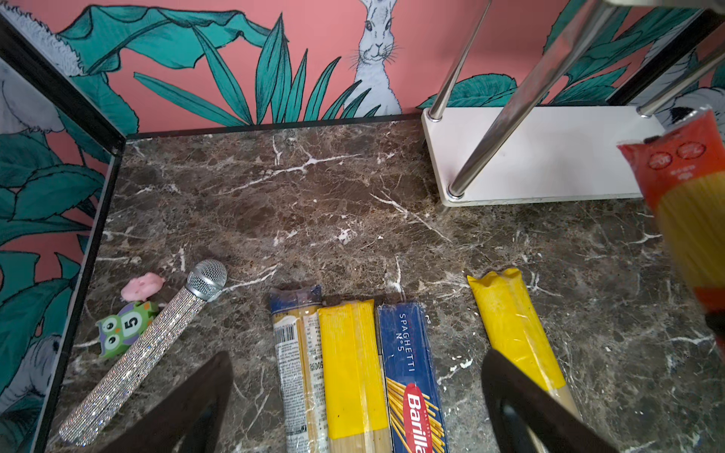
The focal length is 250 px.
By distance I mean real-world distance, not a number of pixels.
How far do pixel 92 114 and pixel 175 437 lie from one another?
24.80 inches

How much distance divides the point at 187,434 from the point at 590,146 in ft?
2.201

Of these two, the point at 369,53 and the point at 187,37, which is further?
the point at 369,53

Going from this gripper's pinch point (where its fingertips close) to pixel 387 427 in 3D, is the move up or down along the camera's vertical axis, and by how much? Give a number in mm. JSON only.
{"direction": "down", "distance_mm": 189}

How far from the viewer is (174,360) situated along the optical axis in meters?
0.355

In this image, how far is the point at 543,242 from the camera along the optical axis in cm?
46.9

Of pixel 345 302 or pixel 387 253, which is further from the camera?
pixel 387 253

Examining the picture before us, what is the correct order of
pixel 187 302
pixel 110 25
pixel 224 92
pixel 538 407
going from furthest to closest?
1. pixel 224 92
2. pixel 110 25
3. pixel 187 302
4. pixel 538 407

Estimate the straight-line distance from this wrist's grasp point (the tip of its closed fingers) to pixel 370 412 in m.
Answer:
0.280

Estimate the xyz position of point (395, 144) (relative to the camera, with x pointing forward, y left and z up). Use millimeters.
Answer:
(541, -86, 149)

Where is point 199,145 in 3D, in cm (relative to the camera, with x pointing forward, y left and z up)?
(50.5, 31.0, 13.5)

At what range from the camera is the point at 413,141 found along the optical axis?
547 millimetres

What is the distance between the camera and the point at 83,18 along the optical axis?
1.184 ft

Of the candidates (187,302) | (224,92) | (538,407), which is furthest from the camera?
(224,92)

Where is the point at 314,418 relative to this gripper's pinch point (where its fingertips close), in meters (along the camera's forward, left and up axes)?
(0.216, 0.049, -0.177)

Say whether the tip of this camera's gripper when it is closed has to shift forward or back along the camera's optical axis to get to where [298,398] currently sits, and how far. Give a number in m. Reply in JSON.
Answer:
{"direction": "forward", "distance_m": 0.222}

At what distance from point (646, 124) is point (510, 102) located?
19.53 inches

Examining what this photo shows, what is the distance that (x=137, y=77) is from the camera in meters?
0.440

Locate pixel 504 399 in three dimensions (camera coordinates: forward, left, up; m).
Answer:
(0.082, -0.049, -0.055)

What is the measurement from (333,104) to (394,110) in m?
0.145

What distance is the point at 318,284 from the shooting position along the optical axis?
0.410m

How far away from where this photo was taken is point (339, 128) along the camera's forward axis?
549 millimetres

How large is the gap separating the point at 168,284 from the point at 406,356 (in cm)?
37.2

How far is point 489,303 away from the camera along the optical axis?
0.397m

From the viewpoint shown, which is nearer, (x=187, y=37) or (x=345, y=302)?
(x=345, y=302)

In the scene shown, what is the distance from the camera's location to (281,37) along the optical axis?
0.428 metres

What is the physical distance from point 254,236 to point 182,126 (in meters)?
0.303
